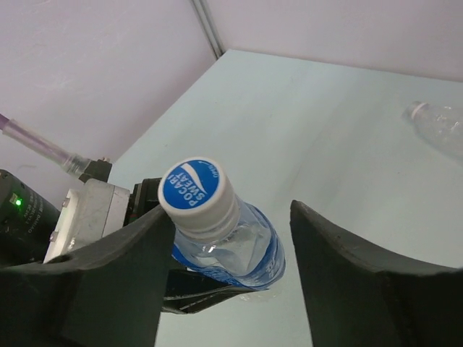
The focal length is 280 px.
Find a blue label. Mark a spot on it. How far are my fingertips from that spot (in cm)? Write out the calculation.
Where the fingertips would meet: at (232, 207), depth ≈ 14.9 cm
Blue label: at (192, 183), depth ≈ 11.4 cm
Forward = object depth - fingertip depth = 11.4 - 14.9 = -3.5 cm
Right of the fingertips ≈ -1.6 cm
Down from the fingertips ≈ -1.3 cm
Straight-line distance = sqrt(forward^2 + right^2 + down^2) = sqrt((-3.5)^2 + (-1.6)^2 + (-1.3)^2) = 4.1 cm
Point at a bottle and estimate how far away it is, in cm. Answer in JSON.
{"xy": [227, 241], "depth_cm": 13.8}
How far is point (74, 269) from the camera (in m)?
0.06
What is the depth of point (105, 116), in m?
0.72
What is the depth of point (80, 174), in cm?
16.0
